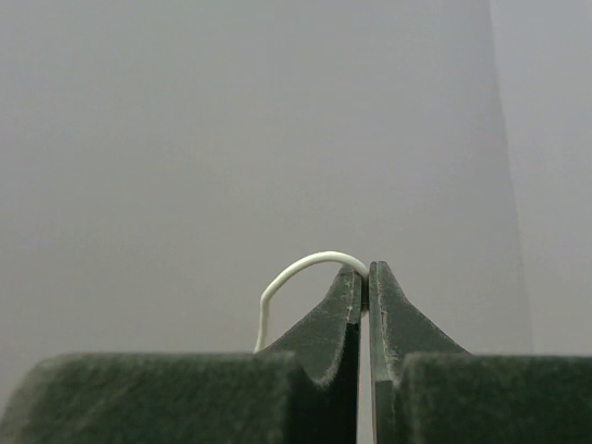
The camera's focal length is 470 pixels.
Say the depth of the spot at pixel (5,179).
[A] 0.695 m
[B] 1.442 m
A
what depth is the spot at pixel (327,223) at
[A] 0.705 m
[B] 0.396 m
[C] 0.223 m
A
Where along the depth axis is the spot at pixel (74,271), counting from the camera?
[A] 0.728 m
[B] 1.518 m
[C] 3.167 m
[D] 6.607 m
A
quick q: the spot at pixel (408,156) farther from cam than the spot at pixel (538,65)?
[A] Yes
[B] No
A
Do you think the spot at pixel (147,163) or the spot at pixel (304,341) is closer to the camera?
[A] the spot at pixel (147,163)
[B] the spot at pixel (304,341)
B
